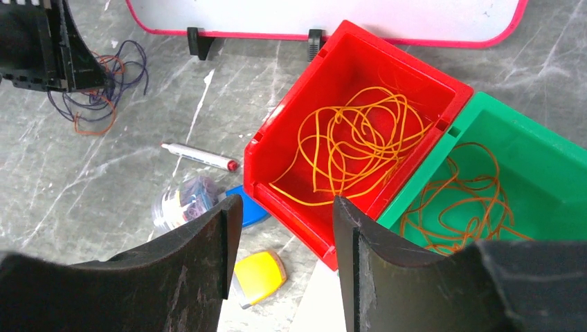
1. Is the gap between the fingertips and the yellow block smaller than 0.4 m?
yes
2. What is the separation between the fingertips and the red bin at <387, 51>? A rough figure will do. Reply in plain English.
0.16 m away.
3. How far do the arm's fingertips sit from the green bin at <547, 149>? A rough figure will do. Reply in plain English.
Close to 0.18 m.
4. Compute the distance along the gripper's forward axis from the finger tips to the marker. A rough figure will do. Reply in plain English.
I'd say 0.15 m.
